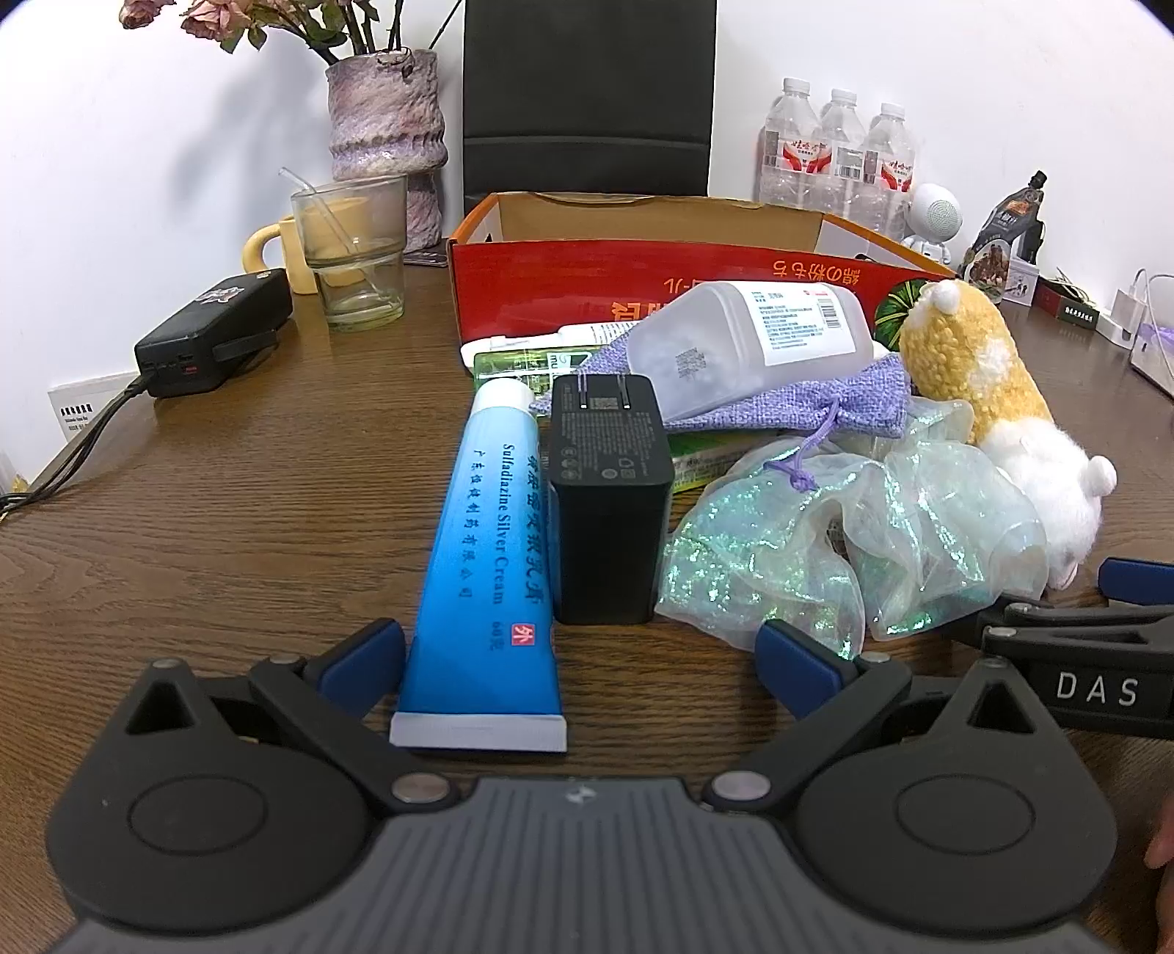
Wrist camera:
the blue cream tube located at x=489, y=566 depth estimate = 15.8 centimeters
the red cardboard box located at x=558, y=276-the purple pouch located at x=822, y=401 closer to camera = The purple pouch
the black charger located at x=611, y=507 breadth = 2.9 centimeters
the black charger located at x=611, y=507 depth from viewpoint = 13.3 centimeters
